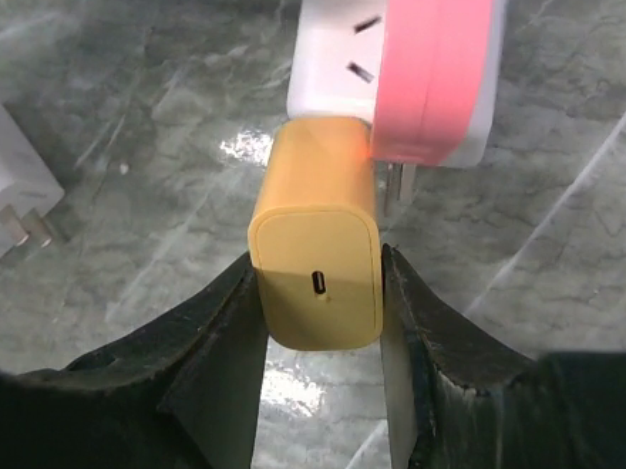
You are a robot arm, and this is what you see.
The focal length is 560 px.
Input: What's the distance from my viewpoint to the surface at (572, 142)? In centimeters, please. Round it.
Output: 19 cm
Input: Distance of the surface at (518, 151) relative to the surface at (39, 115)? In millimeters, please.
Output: 196 mm
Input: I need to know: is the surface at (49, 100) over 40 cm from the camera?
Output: no
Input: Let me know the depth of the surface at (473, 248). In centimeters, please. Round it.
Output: 19 cm
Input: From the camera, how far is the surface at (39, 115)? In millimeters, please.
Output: 240 mm
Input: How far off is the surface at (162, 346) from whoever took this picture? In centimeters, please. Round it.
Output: 9 cm
